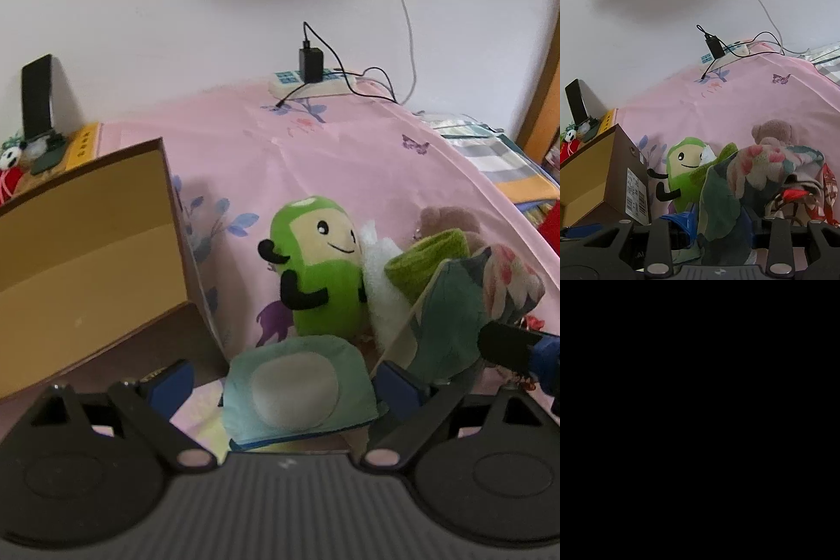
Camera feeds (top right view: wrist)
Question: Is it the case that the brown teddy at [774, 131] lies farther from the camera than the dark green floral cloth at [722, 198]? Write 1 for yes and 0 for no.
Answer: 1

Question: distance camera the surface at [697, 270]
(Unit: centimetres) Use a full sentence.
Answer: In this image, the depth of the surface at [697, 270] is roughly 5.8 centimetres.

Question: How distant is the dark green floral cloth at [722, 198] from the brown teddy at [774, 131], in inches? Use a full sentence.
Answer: Between the brown teddy at [774, 131] and the dark green floral cloth at [722, 198], the distance is 5.3 inches.

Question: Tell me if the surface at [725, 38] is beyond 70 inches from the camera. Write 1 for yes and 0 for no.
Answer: 0

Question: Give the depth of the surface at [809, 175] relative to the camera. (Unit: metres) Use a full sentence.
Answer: In camera coordinates, the surface at [809, 175] has a depth of 0.201 metres.

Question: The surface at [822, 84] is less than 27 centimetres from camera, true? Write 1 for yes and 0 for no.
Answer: 0

